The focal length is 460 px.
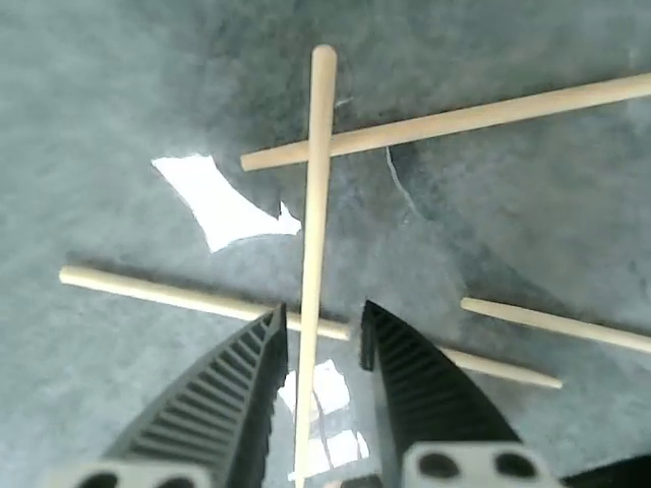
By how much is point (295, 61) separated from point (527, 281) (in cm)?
11.0

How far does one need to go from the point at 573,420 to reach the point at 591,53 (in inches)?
6.51

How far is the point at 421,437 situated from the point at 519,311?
102 mm

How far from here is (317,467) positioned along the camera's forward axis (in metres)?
0.216

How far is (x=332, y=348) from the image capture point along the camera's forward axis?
17.5 cm

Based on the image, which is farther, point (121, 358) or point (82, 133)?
point (121, 358)

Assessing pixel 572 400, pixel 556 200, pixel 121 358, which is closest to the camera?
pixel 556 200

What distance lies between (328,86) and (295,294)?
0.071 meters

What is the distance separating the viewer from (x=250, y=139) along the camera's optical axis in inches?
5.07

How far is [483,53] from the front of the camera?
0.121 metres

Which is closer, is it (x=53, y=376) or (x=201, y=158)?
(x=201, y=158)

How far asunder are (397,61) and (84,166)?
0.296 feet

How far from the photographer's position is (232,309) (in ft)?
0.517

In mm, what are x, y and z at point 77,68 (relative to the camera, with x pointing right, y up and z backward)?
(-62, 44, -115)

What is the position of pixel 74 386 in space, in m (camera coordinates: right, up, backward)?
(-0.095, -0.054, -0.175)

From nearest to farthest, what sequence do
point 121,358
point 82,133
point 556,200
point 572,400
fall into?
1. point 82,133
2. point 556,200
3. point 121,358
4. point 572,400

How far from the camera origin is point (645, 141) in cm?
13.9

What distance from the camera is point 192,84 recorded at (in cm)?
12.0

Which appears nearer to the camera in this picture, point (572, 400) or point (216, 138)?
point (216, 138)

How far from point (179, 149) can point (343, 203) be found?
50 millimetres

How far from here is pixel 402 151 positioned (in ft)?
0.441

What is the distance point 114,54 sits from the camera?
0.375 ft

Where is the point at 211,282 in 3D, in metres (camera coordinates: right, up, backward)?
(-0.038, -0.013, -0.154)
